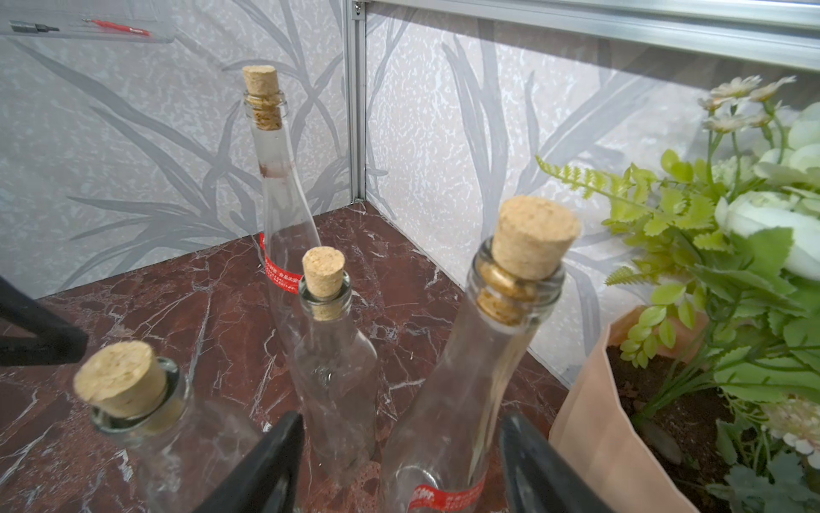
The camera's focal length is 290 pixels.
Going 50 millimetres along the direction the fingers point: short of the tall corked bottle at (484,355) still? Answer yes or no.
No

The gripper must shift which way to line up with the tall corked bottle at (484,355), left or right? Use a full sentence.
The side of the gripper that the tall corked bottle at (484,355) is on is the right.

